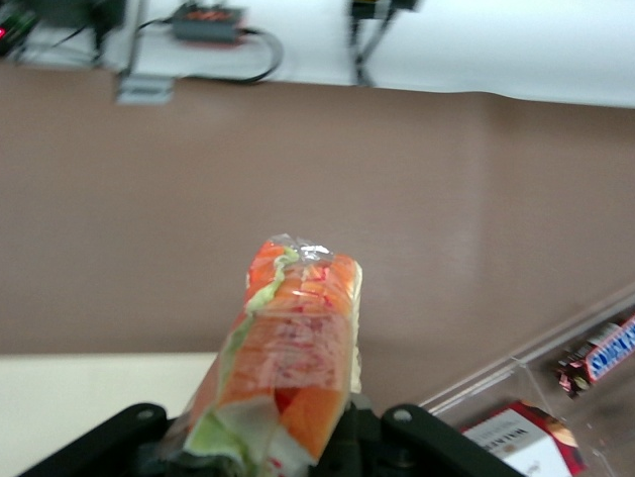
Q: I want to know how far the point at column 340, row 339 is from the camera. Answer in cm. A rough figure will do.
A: That's 12 centimeters.
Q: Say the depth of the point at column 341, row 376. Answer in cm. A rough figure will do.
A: About 10 centimeters from the camera.
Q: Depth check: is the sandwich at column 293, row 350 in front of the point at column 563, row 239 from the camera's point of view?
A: Yep.
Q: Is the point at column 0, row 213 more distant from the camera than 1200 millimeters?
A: Nope.
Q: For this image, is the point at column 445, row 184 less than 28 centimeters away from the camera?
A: Nope.
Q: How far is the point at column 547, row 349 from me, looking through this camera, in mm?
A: It's 468 millimeters away.
